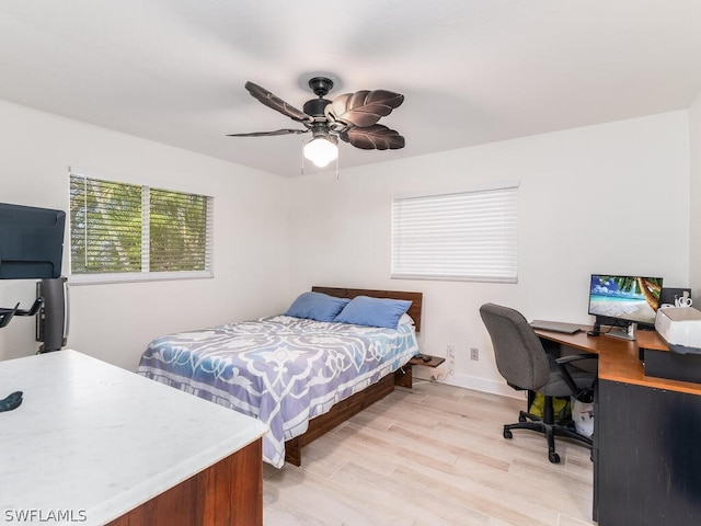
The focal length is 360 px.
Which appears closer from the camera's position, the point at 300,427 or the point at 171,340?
the point at 300,427

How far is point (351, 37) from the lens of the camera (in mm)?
1782

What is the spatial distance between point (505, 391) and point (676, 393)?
1931 mm

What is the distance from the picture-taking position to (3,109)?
8.25 feet

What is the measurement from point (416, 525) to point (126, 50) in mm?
2869

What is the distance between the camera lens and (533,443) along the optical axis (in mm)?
2582

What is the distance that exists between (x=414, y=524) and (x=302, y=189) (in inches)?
151

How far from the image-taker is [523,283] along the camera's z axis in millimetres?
3312

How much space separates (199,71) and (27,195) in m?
1.69

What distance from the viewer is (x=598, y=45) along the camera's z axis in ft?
6.09

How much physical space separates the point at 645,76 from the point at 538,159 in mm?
1081

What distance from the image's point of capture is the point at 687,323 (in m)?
1.55

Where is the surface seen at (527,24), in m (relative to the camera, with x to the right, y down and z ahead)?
(0.83, -1.12, 1.69)

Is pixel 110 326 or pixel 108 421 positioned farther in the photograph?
pixel 110 326

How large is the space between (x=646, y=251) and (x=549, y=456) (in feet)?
5.71

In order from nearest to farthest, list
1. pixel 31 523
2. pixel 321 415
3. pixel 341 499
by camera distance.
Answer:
1. pixel 31 523
2. pixel 341 499
3. pixel 321 415

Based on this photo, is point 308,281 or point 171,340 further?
point 308,281

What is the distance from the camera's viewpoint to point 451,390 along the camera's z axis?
355 centimetres

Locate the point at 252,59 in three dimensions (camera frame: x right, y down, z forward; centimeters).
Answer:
(-54, -111, 198)

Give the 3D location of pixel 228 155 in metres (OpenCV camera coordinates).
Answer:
(-1.28, -1.13, 3.80)

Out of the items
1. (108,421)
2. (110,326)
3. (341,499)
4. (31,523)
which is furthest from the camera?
(110,326)

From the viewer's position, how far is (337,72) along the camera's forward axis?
2.11 meters

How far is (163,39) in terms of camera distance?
1814mm
